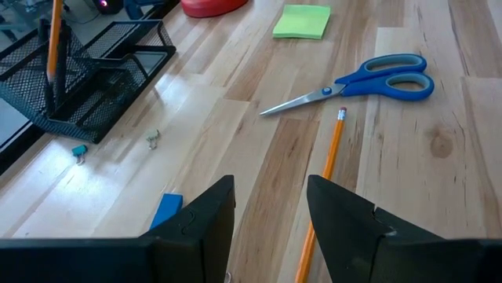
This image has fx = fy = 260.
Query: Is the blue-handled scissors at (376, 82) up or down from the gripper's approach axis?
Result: up
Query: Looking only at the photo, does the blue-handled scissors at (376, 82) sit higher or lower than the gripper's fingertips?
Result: higher
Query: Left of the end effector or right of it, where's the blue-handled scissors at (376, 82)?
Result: right
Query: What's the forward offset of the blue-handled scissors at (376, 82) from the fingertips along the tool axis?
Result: 18.6 centimeters
